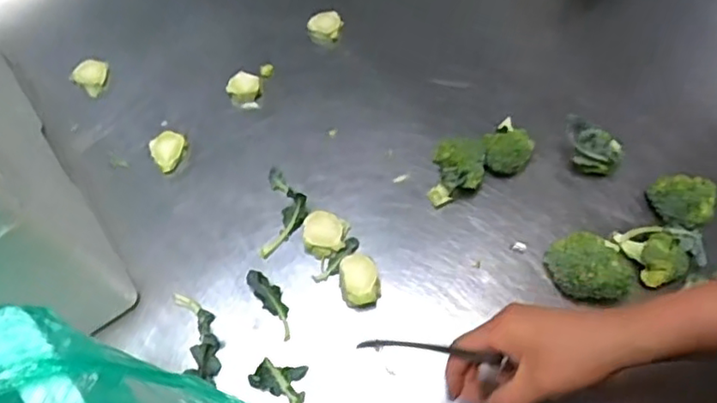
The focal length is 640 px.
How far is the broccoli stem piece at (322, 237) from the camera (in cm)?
71.0
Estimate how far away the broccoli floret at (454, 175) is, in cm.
72.4
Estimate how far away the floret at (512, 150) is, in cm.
73.7
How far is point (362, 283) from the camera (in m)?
0.665
